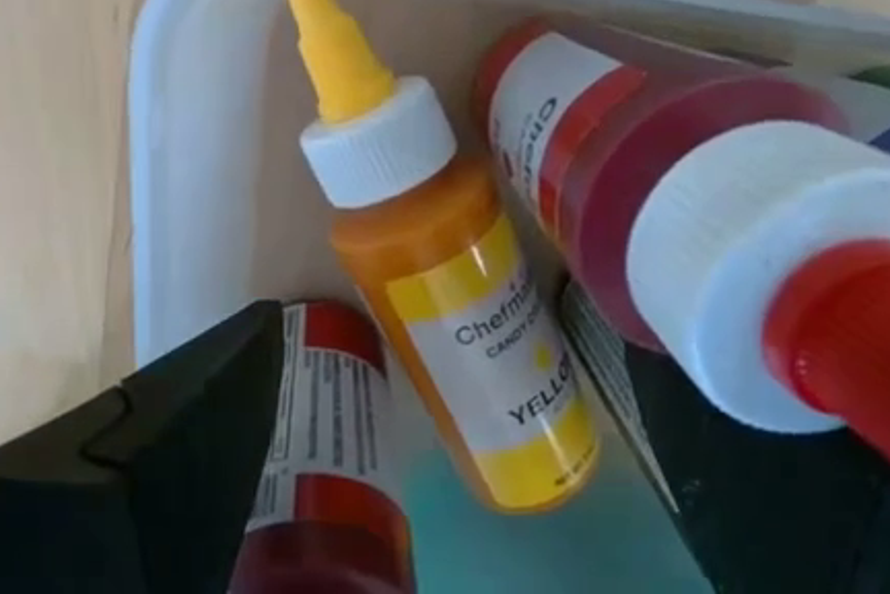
Query: If the aim is to nudge the small yellow bottle at x=423, y=236 so it ends up further from the red bottle at x=600, y=100, should the gripper contact the small yellow bottle at x=423, y=236 on its right or left side from the camera's perspective? Return JSON.
Result: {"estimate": "right"}
Query: Looking from the camera, where would a wedge on the red bottle at x=600, y=100 stop it from drifting sideways into the small yellow bottle at x=423, y=236, left or right? Return JSON.
Result: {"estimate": "left"}
Query: Plotting raw top-origin pixel (x, y) centers on a standard y-up chart, which point sits nearer the chart's bottom, the red bottle at x=600, y=100 or the small yellow bottle at x=423, y=236? Return JSON.
Result: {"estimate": "the red bottle"}
